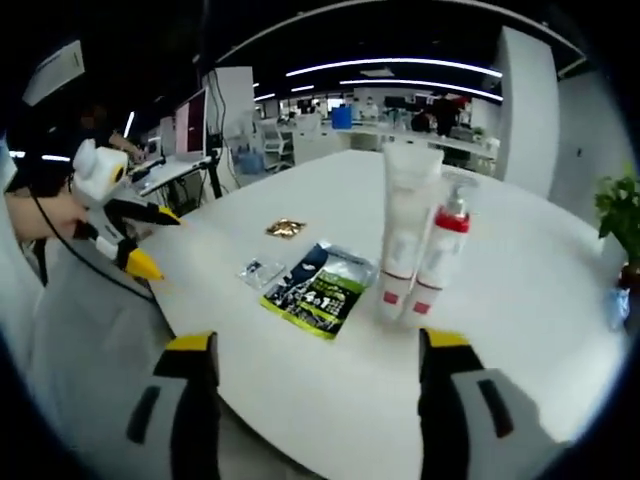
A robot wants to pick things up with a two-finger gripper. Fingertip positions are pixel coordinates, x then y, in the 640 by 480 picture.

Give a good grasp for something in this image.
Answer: [[378, 257], [458, 270]]

